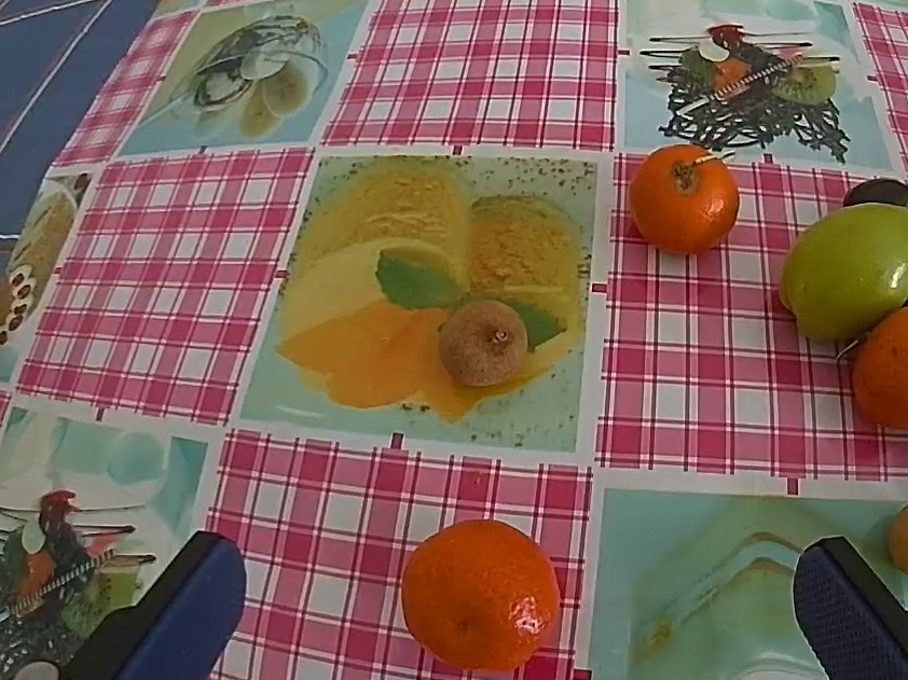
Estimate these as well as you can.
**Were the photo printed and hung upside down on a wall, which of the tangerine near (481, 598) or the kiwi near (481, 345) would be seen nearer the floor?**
The kiwi

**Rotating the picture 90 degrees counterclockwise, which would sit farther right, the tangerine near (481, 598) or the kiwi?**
The tangerine

